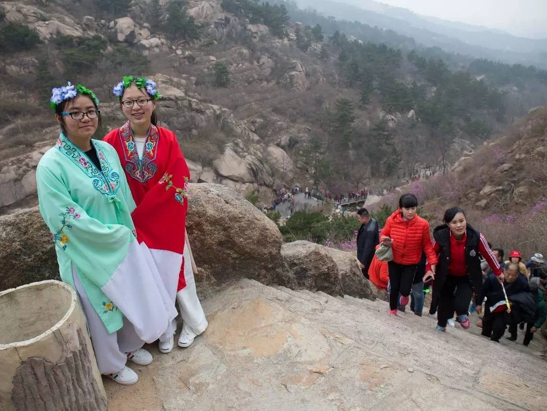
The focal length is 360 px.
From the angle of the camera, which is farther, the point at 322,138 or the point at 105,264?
the point at 322,138

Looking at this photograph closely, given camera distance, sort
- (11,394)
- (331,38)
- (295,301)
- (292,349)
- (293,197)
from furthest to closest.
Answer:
(331,38) > (293,197) > (295,301) > (292,349) > (11,394)

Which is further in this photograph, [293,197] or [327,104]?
[327,104]

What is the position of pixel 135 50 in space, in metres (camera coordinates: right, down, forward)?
(-11.85, -13.24, 30.06)

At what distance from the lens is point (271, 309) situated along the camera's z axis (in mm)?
2370

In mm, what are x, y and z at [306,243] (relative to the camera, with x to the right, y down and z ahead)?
(351, 400, 3801)

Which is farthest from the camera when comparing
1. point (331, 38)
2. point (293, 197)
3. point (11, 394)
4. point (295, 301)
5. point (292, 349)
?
point (331, 38)

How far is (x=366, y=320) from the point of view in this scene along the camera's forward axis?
2.70m

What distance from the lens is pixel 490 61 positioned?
68855 mm

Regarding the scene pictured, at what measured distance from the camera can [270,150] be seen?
27.5 m

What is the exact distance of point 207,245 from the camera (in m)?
2.66

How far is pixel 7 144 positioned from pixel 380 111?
31.2 meters

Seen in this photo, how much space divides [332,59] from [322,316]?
49774mm

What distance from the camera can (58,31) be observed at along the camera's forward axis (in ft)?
85.1

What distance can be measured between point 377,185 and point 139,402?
28612 mm

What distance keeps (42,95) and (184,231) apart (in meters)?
23.8

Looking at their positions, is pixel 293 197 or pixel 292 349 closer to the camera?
pixel 292 349

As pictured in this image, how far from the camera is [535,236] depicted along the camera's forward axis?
663 cm

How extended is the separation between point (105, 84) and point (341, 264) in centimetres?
2495

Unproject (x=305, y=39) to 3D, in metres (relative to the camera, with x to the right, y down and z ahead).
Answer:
(4.24, -22.34, 48.04)

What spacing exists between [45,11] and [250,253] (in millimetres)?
35225

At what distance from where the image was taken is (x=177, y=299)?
2.11 m

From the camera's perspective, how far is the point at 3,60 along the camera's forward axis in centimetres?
2278
